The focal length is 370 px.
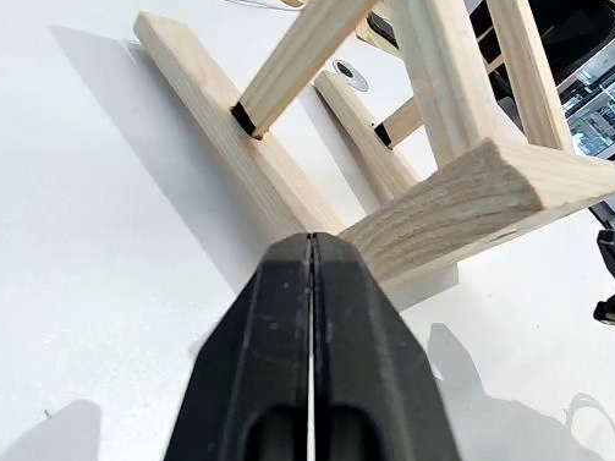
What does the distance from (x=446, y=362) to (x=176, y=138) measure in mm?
242

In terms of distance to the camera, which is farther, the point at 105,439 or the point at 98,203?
the point at 98,203

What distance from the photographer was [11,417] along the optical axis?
12.3 cm

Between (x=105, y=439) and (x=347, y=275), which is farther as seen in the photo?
(x=105, y=439)

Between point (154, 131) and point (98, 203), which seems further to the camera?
point (154, 131)

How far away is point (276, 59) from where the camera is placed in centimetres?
20.7

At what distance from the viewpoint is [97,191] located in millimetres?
189

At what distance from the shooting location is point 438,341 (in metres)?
0.273

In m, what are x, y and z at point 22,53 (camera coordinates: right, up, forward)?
(-0.163, 0.101, 0.215)

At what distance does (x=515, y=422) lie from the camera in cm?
26.7

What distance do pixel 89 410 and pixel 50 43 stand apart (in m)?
0.218

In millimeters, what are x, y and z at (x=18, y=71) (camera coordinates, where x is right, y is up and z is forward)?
(-158, 87, 205)

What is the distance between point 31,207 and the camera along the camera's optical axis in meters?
0.167

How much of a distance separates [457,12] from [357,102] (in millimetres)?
260

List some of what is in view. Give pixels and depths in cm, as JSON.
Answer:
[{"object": "crossbar", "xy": [297, 51], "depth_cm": 20.3}]

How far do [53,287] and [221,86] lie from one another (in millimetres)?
165

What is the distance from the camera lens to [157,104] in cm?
25.1

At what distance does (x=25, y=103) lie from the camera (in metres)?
0.196
